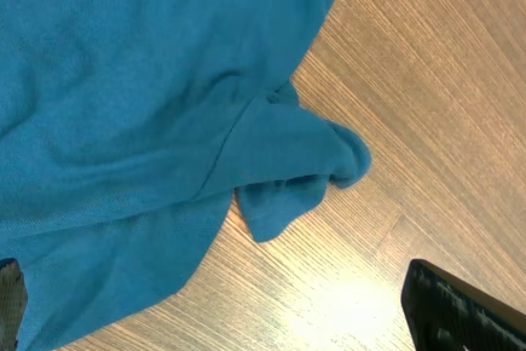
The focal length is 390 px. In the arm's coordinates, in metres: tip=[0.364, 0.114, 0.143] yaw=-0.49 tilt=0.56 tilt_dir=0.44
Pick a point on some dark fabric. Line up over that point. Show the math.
Dark fabric: at (67, 55)
Where the gripper would land: (134, 199)
Gap right in the image ≈ -0.035 m
Gap up in the image ≈ 0.076 m
Image right, in the arm's axes = (cos(yaw), sin(yaw)) = (cos(-0.49), sin(-0.49)) = (0.882, -0.471)
Image up, in the arm's axes = (-sin(yaw), cos(yaw)) = (0.471, 0.882)
Move = gap right * image right + gap up * image up = -0.035 * (0.882, -0.471) + 0.076 * (0.471, 0.882) = (0.005, 0.084) m
New position = tip + move = (0.364, 0.114) + (0.005, 0.084) = (0.369, 0.198) m
Distance to move = sqrt(0.005^2 + 0.084^2) = 0.084 m
Already lined up (within 0.02 m)? 0.084 >= 0.02, so no
